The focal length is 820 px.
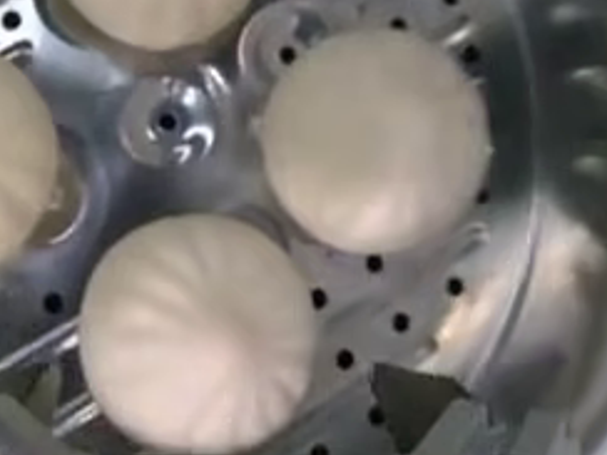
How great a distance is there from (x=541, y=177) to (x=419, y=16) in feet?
0.24

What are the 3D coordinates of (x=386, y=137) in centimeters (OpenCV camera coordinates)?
(2.4, -2.8, 25.5)

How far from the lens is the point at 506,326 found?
30.3cm

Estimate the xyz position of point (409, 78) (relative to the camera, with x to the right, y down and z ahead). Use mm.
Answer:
(32, -47, 261)

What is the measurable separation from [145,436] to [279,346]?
0.05m

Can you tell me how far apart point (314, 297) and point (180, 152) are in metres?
0.07

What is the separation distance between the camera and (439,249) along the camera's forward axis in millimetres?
301

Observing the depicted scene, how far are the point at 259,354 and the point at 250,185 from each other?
71mm

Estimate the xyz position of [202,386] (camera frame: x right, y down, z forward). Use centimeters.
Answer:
(-2.9, 4.5, 23.4)

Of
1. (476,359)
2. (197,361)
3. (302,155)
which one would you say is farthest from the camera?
(476,359)

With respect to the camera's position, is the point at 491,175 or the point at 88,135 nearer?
the point at 88,135

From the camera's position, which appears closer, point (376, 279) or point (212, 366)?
point (212, 366)

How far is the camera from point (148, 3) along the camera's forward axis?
25.4cm

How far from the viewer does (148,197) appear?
0.28m

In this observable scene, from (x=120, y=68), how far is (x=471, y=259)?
142mm

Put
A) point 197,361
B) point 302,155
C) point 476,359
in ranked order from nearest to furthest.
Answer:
point 197,361
point 302,155
point 476,359

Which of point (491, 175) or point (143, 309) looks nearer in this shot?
point (143, 309)

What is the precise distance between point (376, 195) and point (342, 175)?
0.49 inches

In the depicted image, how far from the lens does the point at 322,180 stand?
26.3 cm

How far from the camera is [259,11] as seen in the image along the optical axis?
291mm

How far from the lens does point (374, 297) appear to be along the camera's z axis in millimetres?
294

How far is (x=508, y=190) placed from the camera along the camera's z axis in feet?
1.01

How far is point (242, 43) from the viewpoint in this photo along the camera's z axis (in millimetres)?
289
